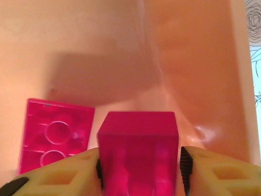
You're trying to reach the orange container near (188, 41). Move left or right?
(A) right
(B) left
(A) right
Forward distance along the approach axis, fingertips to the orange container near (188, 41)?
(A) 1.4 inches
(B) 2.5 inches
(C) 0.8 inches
(C) 0.8 inches
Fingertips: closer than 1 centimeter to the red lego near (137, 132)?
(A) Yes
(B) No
(B) No
